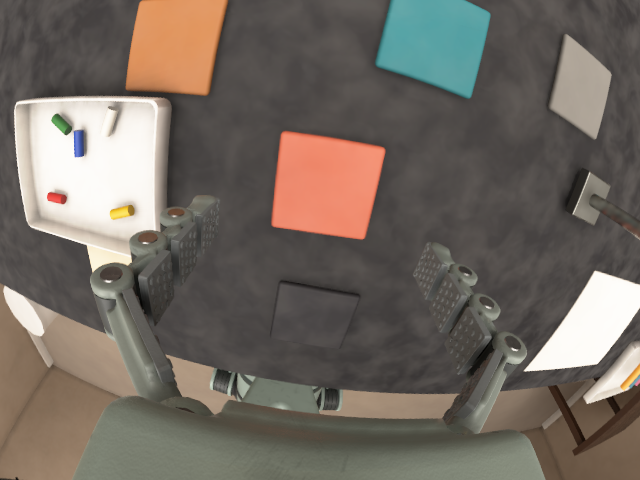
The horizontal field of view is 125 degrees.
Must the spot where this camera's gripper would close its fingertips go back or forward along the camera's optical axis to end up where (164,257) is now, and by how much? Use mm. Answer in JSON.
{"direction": "back", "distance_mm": 59}

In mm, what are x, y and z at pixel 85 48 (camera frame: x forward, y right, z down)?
(185, -239, -195)

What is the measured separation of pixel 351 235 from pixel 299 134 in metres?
0.104

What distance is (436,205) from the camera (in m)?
0.267

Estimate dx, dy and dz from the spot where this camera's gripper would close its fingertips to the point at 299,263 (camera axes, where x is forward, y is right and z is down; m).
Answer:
(0.149, -0.022, 0.023)

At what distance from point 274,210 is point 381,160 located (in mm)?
105

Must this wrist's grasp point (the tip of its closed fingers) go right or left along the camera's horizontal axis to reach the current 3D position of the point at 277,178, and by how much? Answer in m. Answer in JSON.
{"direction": "left", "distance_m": 0.038}

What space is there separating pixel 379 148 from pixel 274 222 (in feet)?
0.377

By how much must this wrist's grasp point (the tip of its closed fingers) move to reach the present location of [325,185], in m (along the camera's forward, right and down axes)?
(0.102, 0.003, -0.048)

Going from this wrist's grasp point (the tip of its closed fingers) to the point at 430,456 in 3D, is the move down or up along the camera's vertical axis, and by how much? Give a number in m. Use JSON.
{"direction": "down", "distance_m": 0.035}

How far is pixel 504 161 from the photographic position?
9.56 inches

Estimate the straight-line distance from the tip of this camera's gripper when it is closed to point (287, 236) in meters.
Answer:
0.138

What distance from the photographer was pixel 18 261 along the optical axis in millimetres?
310

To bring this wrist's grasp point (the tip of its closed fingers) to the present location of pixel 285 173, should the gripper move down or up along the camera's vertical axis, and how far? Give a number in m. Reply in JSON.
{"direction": "up", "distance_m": 0.058}

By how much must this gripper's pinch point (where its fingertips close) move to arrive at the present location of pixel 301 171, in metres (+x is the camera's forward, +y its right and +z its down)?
(0.096, -0.017, -0.059)

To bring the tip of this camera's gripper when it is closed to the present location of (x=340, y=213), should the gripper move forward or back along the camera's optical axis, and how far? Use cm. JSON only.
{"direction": "forward", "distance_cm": 11.4}

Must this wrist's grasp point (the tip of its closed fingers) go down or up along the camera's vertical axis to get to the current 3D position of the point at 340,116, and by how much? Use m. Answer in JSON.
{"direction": "up", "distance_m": 0.104}

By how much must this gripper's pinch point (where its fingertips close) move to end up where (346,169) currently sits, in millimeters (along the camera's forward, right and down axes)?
(95, 21, -60)

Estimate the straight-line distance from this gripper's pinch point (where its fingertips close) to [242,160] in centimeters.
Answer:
14.1

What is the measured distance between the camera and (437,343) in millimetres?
357
